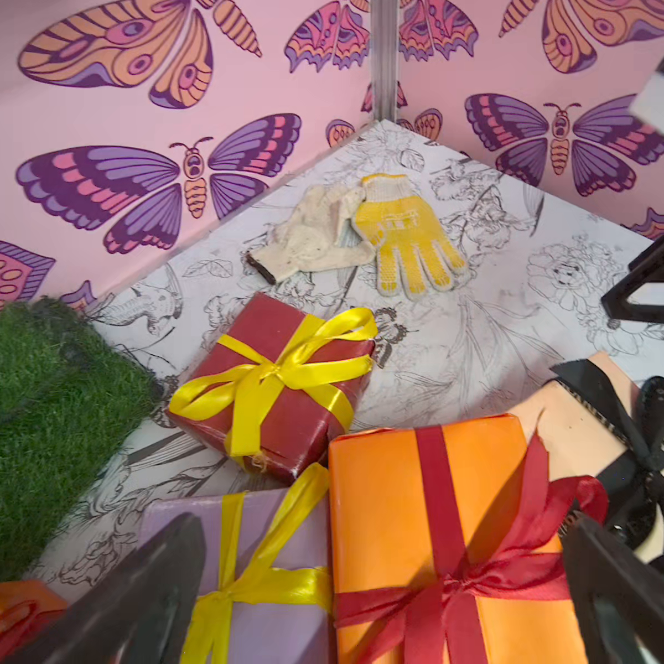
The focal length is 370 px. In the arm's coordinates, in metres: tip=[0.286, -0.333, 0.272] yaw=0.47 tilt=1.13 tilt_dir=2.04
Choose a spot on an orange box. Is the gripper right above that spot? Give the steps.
Orange box: at (383, 540)
Where the gripper would land: (387, 591)
Error right in the image ≈ -0.003 m
Error up in the image ≈ 0.025 m
Image right, in the arm's axes = (cos(yaw), sin(yaw)) = (cos(0.47), sin(0.47)) = (0.892, 0.453)
Image up, in the arm's axes = (-sin(yaw), cos(yaw)) = (-0.453, 0.892)
Move = error right · image right + error up · image up = -0.003 · (0.892, 0.453) + 0.025 · (-0.453, 0.892) = (-0.014, 0.021) m
Goal = tip + move = (0.286, -0.333) + (-0.014, 0.021) = (0.272, -0.312) m
Distance to move = √((-0.014)² + 0.021²) = 0.025 m
Lined up (within 0.02 m)? 0.025 ≥ 0.02, so no
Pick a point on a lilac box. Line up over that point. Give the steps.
Lilac box: at (276, 632)
Where the gripper would land: (387, 591)
Error right in the image ≈ -0.068 m
Error up in the image ≈ -0.017 m
Image right, in the arm's axes = (cos(yaw), sin(yaw)) = (cos(0.47), sin(0.47)) = (0.892, 0.453)
Image up, in the arm's axes = (-sin(yaw), cos(yaw)) = (-0.453, 0.892)
Move = error right · image right + error up · image up = -0.068 · (0.892, 0.453) + (-0.017) · (-0.453, 0.892) = (-0.053, -0.046) m
Goal = tip + move = (0.286, -0.333) + (-0.053, -0.046) = (0.233, -0.379) m
Distance to move = √((-0.053)² + (-0.046)²) = 0.070 m
Lined up to begin with (within 0.02 m)? 0.070 ≥ 0.02, so no
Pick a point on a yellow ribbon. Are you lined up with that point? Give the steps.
Yellow ribbon: at (246, 385)
Where the gripper would land: (387, 591)
Error right in the image ≈ -0.119 m
Error up in the image ≈ 0.139 m
Image right, in the arm's axes = (cos(yaw), sin(yaw)) = (cos(0.47), sin(0.47)) = (0.892, 0.453)
Image up, in the arm's axes = (-sin(yaw), cos(yaw)) = (-0.453, 0.892)
Move = error right · image right + error up · image up = -0.119 · (0.892, 0.453) + 0.139 · (-0.453, 0.892) = (-0.169, 0.070) m
Goal = tip + move = (0.286, -0.333) + (-0.169, 0.070) = (0.117, -0.263) m
Distance to move = √((-0.169)² + 0.070²) = 0.183 m
Lined up (within 0.02 m)? 0.183 ≥ 0.02, so no
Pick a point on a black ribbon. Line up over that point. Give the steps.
Black ribbon: at (655, 441)
Where the gripper would land: (387, 591)
Error right in the image ≈ 0.217 m
Error up in the image ≈ 0.096 m
Image right, in the arm's axes = (cos(yaw), sin(yaw)) = (cos(0.47), sin(0.47)) = (0.892, 0.453)
Image up, in the arm's axes = (-sin(yaw), cos(yaw)) = (-0.453, 0.892)
Move = error right · image right + error up · image up = 0.217 · (0.892, 0.453) + 0.096 · (-0.453, 0.892) = (0.150, 0.184) m
Goal = tip + move = (0.286, -0.333) + (0.150, 0.184) = (0.436, -0.149) m
Distance to move = √(0.150² + 0.184²) = 0.237 m
Lined up to begin with (within 0.02 m)? 0.237 ≥ 0.02, so no
